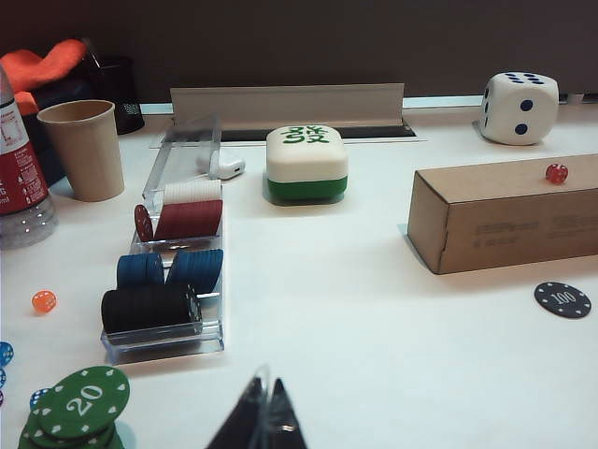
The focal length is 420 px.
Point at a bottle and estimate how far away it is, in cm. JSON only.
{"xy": [21, 172], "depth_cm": 36.8}
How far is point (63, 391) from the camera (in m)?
0.200
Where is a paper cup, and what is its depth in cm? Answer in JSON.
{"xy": [85, 151], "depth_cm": 43.5}
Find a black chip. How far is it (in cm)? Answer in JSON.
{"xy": [562, 299], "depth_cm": 32.4}
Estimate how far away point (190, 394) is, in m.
0.261
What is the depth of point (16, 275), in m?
0.362
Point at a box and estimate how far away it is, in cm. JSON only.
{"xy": [509, 215], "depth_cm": 33.6}
